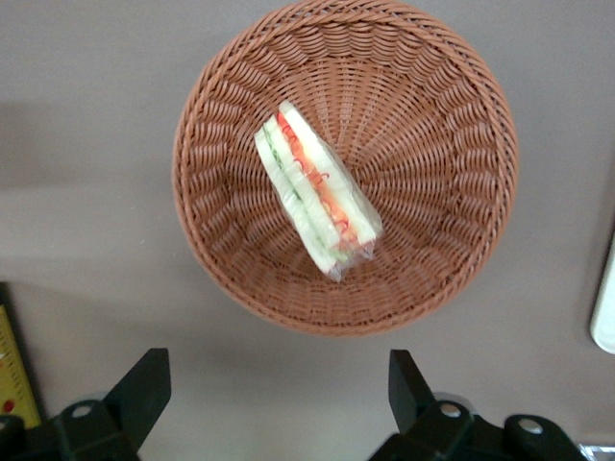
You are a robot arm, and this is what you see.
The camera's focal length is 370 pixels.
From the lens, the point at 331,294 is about 15 inches away.
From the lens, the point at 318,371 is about 18 inches away.
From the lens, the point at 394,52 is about 12 inches away.
